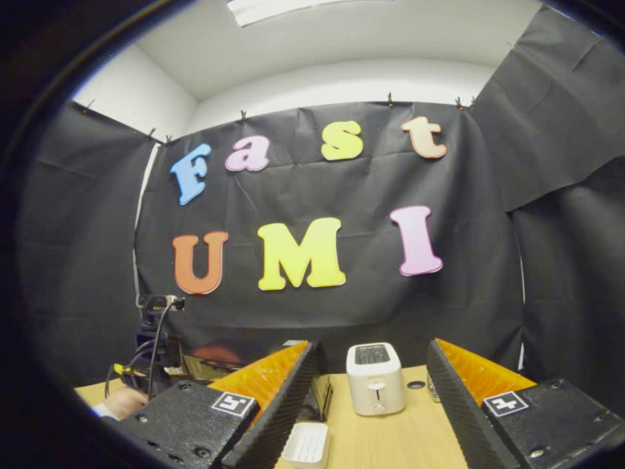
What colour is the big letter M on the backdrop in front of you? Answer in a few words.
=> Bright yellow.
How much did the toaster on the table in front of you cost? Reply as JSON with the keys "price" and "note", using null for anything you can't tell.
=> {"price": null, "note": "I can't tell the toaster's price from the photo."}
Could you tell me how far apart the toaster @ 374,378 and the spot at pixel 487,145 really are?
=> approximately 119.0 centimetres
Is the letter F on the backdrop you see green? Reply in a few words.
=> No, the F is blue.
Say the depth of the spot at pixel 487,145.
=> approximately 84.2 centimetres
What is the depth separation between the toaster @ 374,378 and the spot at pixel 344,382, the farther of the two?
=> approximately 22.9 centimetres
